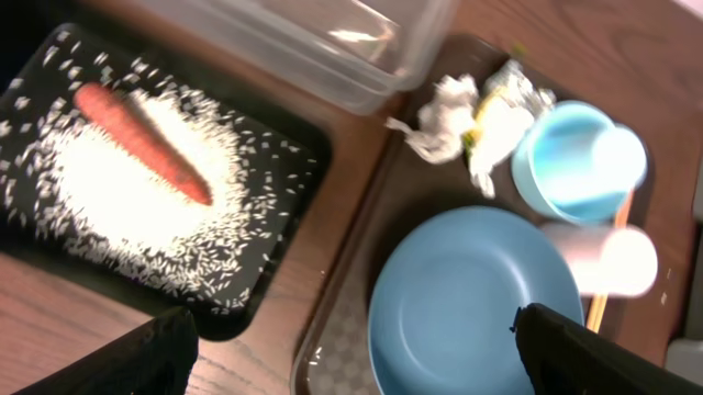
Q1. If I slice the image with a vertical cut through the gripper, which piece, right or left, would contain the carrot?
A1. left

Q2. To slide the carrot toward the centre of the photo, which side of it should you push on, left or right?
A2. left

